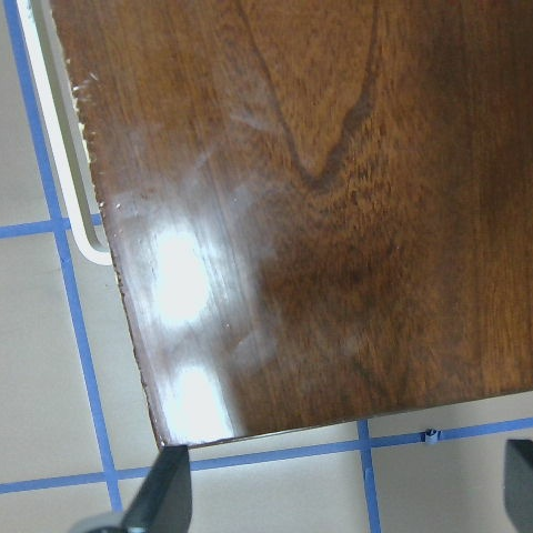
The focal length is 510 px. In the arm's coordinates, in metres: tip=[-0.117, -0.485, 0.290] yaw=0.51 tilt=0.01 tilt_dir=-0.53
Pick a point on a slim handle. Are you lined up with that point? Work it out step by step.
Slim handle: at (70, 167)
Going straight down, the gripper lands at: (329, 365)
Gap right in the image ~ -0.139 m
Gap up in the image ~ 0.100 m
Image right, in the arm's axes = (cos(yaw), sin(yaw)) = (cos(0.51), sin(0.51)) = (0.873, 0.488)
Image up, in the arm's axes = (-sin(yaw), cos(yaw)) = (-0.488, 0.873)
Move = gap right * image right + gap up * image up = -0.139 * (0.873, 0.488) + 0.100 * (-0.488, 0.873) = (-0.170, 0.019) m
Target = tip + move = (-0.117, -0.485) + (-0.170, 0.019) = (-0.287, -0.466) m
Length of the move = sqrt((-0.170)**2 + 0.019**2) = 0.171 m
Lined up (within 0.02 m)? 0.171 >= 0.02, so no
